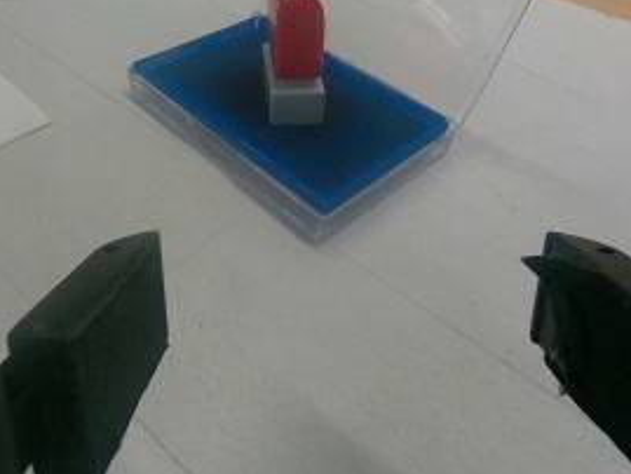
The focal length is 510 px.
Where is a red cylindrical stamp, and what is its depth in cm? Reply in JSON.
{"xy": [296, 15], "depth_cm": 19.3}
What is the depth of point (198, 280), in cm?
18.6
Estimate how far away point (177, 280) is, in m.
0.18
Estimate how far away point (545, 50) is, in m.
0.32
